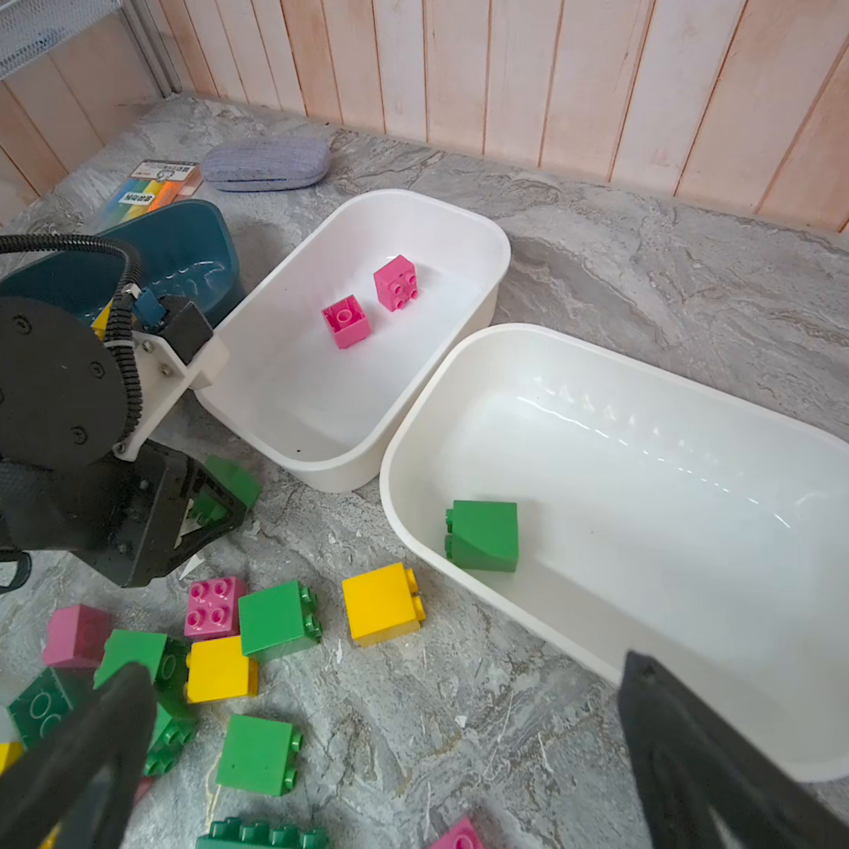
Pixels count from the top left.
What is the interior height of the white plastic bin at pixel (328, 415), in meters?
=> approximately 0.06 meters
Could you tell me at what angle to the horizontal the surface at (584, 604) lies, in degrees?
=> approximately 1 deg
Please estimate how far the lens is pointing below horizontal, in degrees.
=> approximately 59 deg
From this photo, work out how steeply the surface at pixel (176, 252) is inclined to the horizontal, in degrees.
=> approximately 78 deg
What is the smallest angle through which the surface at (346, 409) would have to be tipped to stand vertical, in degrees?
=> approximately 88 deg
